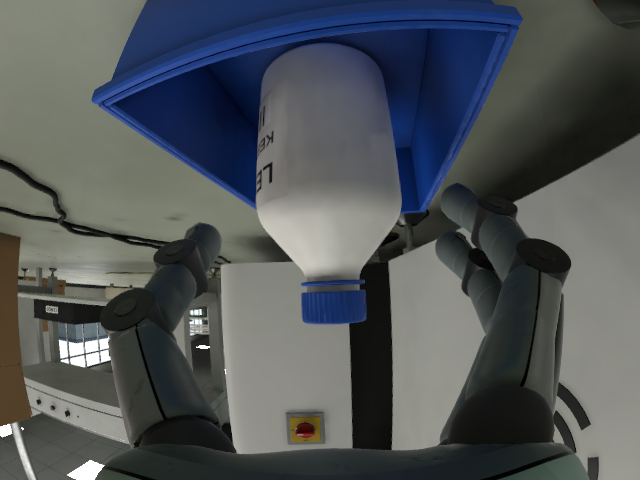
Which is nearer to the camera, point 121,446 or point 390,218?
point 390,218

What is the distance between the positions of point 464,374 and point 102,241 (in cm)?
89.4

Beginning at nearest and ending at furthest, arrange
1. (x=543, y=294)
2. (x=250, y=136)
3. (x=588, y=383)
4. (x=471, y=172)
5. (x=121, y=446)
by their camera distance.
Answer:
(x=543, y=294), (x=588, y=383), (x=250, y=136), (x=471, y=172), (x=121, y=446)

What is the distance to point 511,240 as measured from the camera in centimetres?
7.6

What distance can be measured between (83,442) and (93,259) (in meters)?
4.807

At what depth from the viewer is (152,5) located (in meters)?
0.092

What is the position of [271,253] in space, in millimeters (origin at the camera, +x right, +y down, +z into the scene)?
(-174, 48, 1063)

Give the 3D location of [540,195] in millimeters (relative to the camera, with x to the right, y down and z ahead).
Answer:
(140, -28, 153)

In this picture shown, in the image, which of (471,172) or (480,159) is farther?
(471,172)

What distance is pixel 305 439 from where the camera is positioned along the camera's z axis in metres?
0.598

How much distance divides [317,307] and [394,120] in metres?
0.172

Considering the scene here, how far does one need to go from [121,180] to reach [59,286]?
18.002ft

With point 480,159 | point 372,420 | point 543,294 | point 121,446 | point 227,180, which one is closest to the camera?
point 543,294

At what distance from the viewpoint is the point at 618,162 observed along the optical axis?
87 millimetres

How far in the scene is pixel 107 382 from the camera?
1298 millimetres

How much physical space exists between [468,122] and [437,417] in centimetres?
34.9

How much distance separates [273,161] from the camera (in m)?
0.138

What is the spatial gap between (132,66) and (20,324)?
277.7 cm

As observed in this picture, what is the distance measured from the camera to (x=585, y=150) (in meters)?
0.253

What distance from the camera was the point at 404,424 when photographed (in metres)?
0.450

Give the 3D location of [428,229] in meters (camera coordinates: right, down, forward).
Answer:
(0.277, -0.027, 0.729)

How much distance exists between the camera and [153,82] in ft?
0.262
